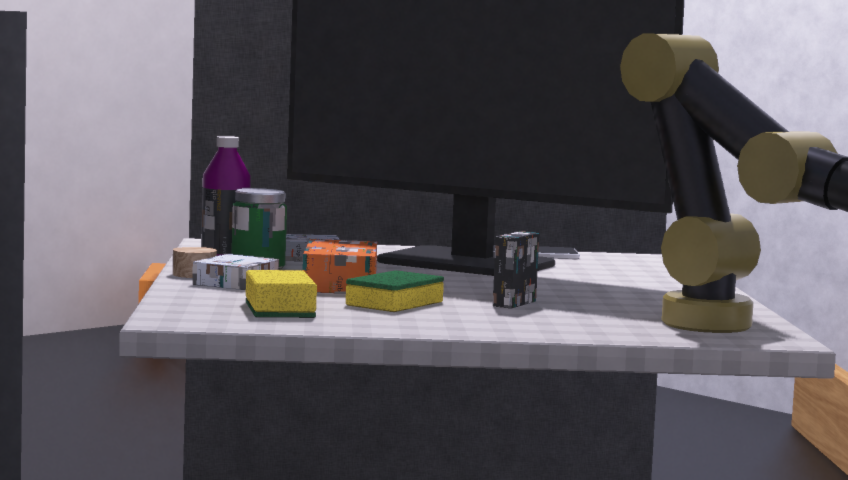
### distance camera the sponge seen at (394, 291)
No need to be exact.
~2.0 m

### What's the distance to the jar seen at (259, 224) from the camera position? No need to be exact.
~2.3 m

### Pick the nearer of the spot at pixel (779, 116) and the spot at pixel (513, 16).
the spot at pixel (513, 16)

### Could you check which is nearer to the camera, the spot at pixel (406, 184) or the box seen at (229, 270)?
the box seen at (229, 270)

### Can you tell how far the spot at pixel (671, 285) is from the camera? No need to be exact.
~2.4 m

